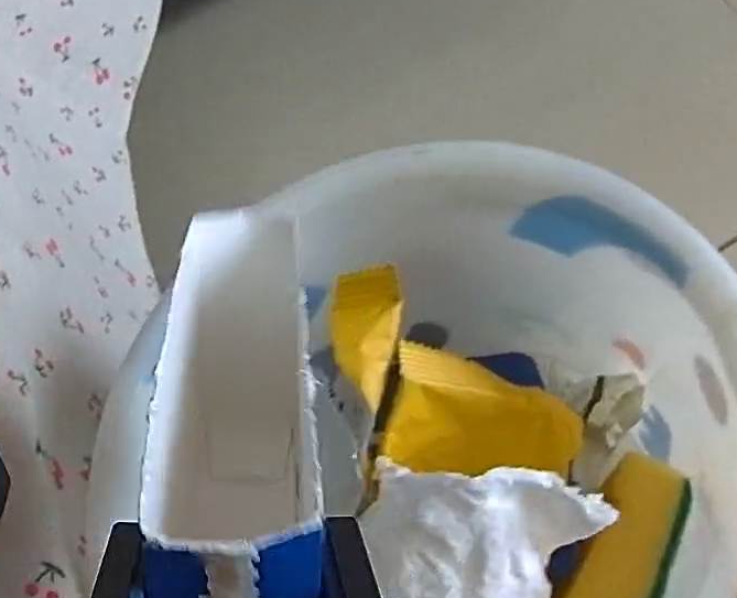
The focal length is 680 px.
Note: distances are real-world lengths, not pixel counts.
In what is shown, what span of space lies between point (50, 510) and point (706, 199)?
48.1cm

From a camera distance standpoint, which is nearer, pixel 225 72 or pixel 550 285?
pixel 550 285

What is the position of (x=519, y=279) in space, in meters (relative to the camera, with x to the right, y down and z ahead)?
(0.050, -0.007, 0.260)

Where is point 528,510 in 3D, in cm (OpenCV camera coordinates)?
(4.1, 5.2, 19.3)

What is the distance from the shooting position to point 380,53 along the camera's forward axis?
2.014 ft

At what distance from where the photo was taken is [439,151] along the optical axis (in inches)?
8.63

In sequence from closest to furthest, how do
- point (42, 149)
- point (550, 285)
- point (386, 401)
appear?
point (386, 401) → point (550, 285) → point (42, 149)

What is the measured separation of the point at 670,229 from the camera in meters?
0.194

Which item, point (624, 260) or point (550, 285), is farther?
point (550, 285)

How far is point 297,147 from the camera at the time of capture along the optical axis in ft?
1.953

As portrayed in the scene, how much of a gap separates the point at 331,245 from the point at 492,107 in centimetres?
38.4

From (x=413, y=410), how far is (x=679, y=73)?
468 mm

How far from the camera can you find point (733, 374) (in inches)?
7.51

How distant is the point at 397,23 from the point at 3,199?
0.420 m

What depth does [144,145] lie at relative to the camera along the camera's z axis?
61.9 cm

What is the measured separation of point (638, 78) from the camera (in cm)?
57.1

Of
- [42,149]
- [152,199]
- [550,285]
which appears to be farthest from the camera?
[152,199]

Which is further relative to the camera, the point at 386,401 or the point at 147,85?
the point at 147,85

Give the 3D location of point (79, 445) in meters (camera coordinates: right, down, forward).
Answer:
(-0.092, 0.048, 0.242)

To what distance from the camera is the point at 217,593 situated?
0.099m

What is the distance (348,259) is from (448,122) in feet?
1.210

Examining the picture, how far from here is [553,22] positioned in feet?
1.967

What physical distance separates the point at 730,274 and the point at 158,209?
0.485 meters
